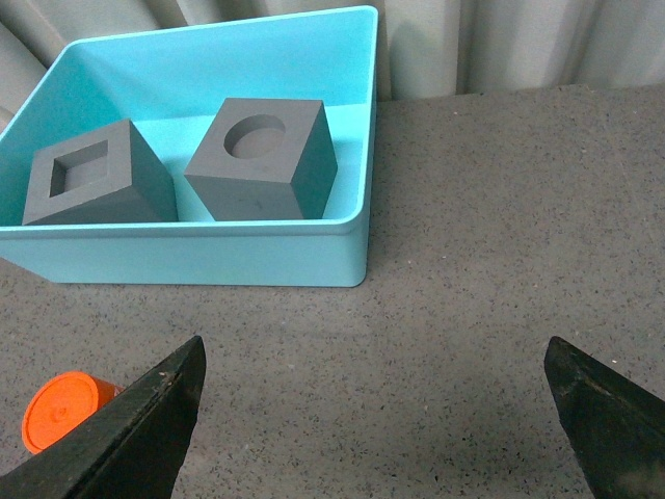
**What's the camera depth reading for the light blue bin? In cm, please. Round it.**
Close to 44 centimeters.

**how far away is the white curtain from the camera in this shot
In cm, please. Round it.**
Estimated at 40 centimeters.

